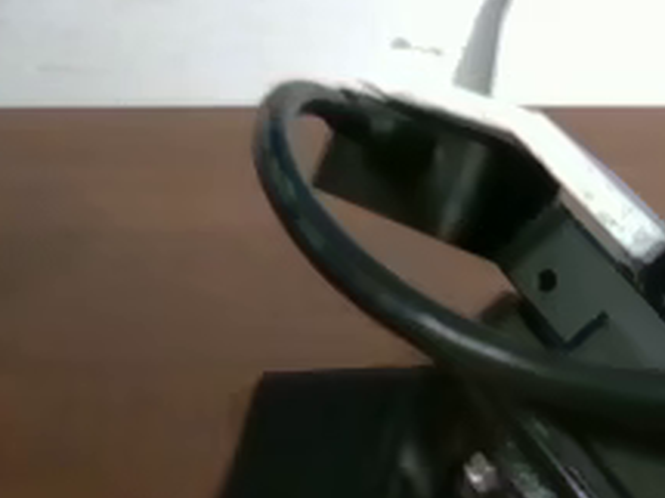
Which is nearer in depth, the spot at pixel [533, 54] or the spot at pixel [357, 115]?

the spot at pixel [357, 115]

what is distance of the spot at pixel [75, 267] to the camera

roughly 46.0 cm

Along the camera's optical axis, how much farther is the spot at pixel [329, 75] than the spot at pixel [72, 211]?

roughly 13.0 cm

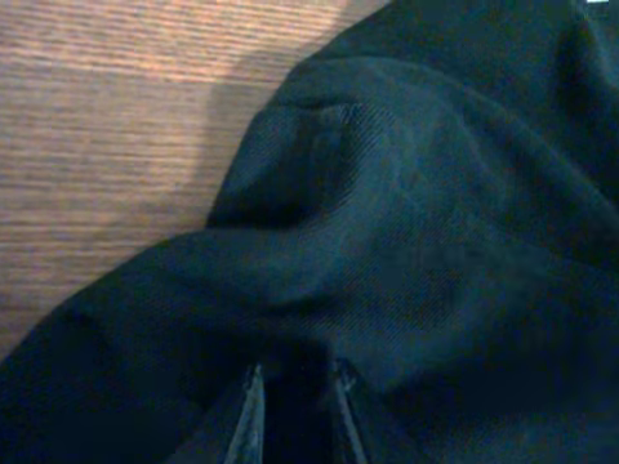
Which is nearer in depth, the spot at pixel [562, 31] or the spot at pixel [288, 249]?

the spot at pixel [288, 249]

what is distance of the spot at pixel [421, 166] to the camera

roughly 12.4 cm

